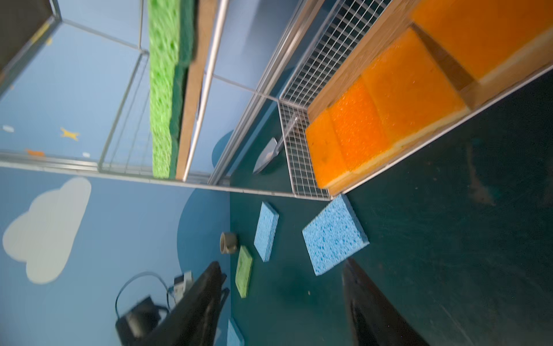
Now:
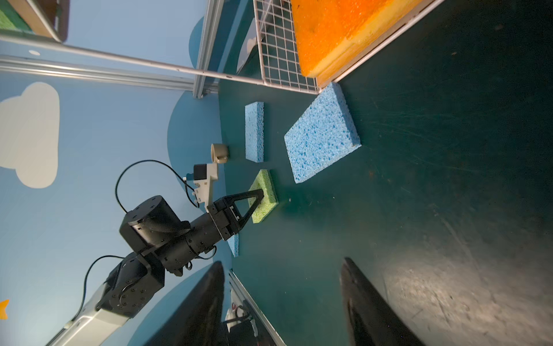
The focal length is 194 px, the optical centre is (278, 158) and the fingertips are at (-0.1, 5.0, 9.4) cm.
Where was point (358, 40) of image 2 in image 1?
[357, 172]
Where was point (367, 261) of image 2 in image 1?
out of view
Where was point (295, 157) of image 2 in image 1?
[313, 250]
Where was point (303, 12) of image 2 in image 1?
[316, 148]
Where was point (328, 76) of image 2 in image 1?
[337, 189]
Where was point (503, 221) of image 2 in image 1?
[475, 303]
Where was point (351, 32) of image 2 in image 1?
[352, 169]
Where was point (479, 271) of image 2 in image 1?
out of view
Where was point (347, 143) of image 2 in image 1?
[358, 241]
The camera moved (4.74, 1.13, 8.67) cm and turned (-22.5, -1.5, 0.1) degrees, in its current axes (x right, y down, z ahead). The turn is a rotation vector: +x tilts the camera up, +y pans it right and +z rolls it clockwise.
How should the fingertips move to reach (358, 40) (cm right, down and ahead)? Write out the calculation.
Match in image 1: (357, 172)
Lens distortion: small, but non-square pixels can throw off triangulation
Depth by eye ≈ 17.4 cm
Right of the camera ≈ 7.2 cm
Down from the camera ≈ -9.8 cm
Offset = (right, down, depth) − fingertips = (7.2, -9.8, 17.4) − (-0.1, 5.0, 9.4) = (7.3, -14.8, 8.0) cm
If I closed now, would that point be between the fingertips? no
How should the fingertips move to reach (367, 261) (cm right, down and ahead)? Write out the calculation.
Match in image 1: out of view, so can't triangulate
Depth by eye ≈ 20.1 cm
Right of the camera ≈ 9.2 cm
Down from the camera ≈ 10.1 cm
Offset = (right, down, depth) − fingertips = (9.2, 10.1, 20.1) − (-0.1, 5.0, 9.4) = (9.3, 5.1, 10.7) cm
If I closed now, would that point be between the fingertips? no
